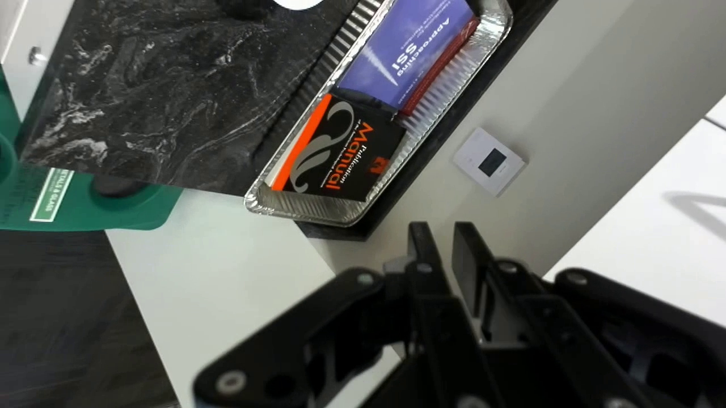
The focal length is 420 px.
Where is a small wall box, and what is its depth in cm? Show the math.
Location: (485, 157)
Edges: (464, 142), (512, 181)
Span in the image = √((512 − 464)² + (181 − 142)²) = 62 px
True span ≈ 12.1 cm
Depth = focal length × true span / span in the image = 420 × 12.1 / 62 = 82.0 cm
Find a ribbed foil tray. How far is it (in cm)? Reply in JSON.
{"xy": [303, 207], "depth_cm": 78.8}
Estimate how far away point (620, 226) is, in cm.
41.3
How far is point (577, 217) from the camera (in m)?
0.701
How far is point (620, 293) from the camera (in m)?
0.113
